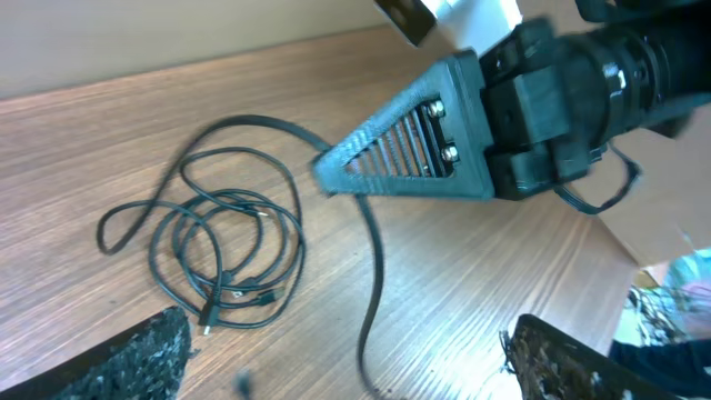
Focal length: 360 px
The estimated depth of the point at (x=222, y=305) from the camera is 39.7 centimetres.
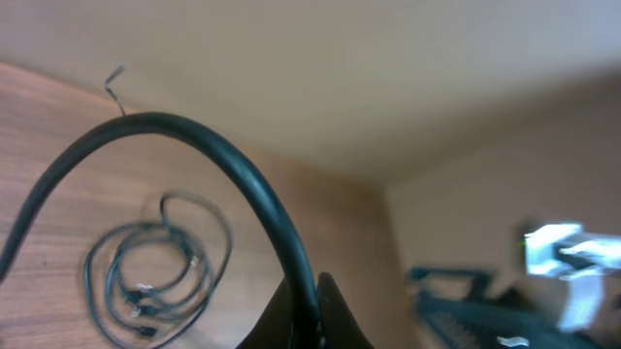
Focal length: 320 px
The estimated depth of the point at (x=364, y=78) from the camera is 57.0 centimetres.
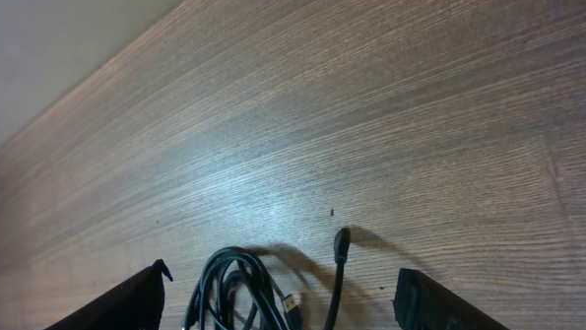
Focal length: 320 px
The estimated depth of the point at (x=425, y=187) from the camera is 25.3 centimetres.
